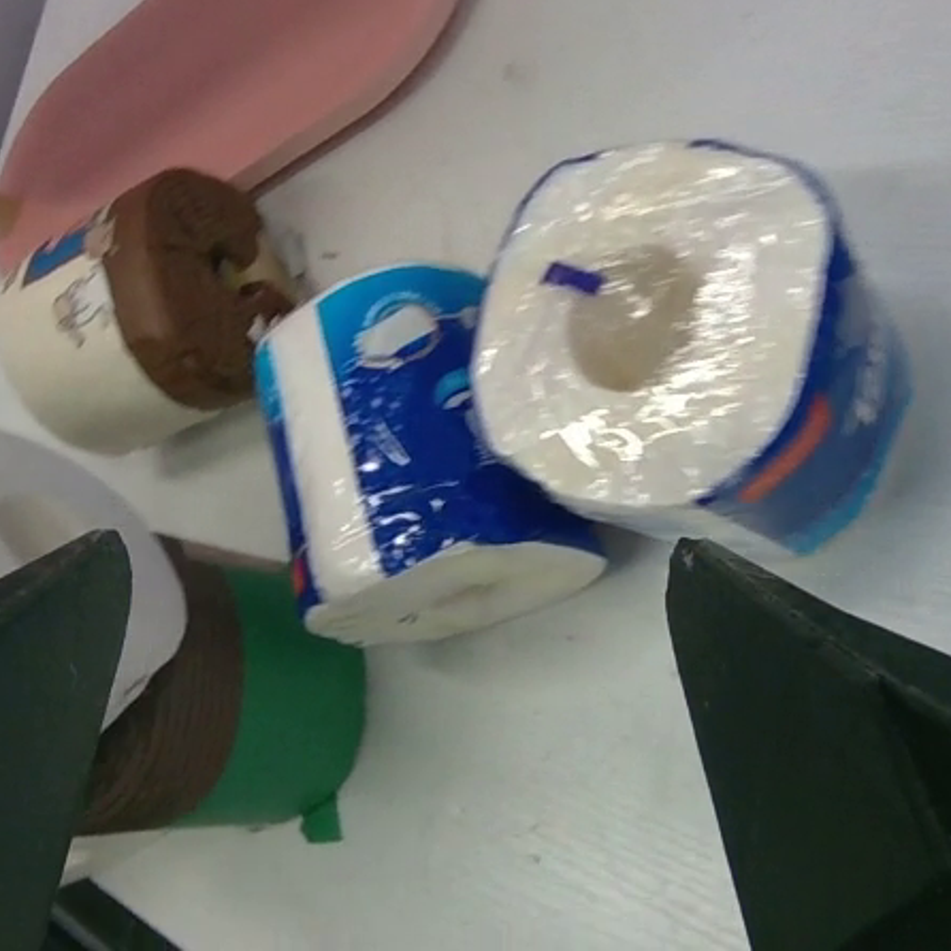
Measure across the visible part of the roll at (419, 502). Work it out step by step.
Real size ≈ 13.9 cm
Edge pixels: (334, 289), (469, 627)
Size in the image = √((469 - 334)² + (627 - 289)²) = 364 px
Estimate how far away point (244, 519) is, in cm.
47.5
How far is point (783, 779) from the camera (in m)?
0.102
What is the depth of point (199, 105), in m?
0.536
